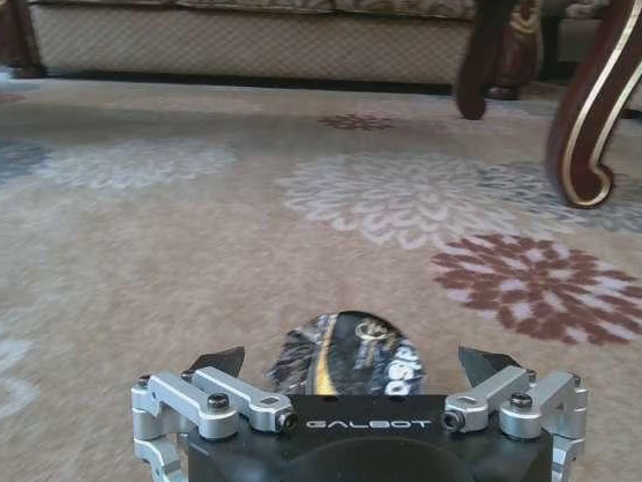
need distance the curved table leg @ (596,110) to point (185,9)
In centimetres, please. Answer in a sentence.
The vector from the curved table leg @ (596,110) to point (185,9) has a length of 147.9 centimetres.
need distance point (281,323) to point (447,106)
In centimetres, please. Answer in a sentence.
The vector from point (281,323) to point (447,106) has a length of 128.0 centimetres.
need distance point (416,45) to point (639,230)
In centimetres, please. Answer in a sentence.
The vector from point (416,45) to point (639,230) has a length of 123.9 centimetres.
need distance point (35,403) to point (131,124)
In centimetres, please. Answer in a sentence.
The vector from point (35,403) to point (131,124) has a length of 91.1 centimetres.
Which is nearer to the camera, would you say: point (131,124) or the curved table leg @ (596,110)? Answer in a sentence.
Between point (131,124) and the curved table leg @ (596,110), the lens is nearest to the curved table leg @ (596,110).
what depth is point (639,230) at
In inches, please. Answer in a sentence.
In this image, the depth of point (639,230) is roughly 23.0 inches.
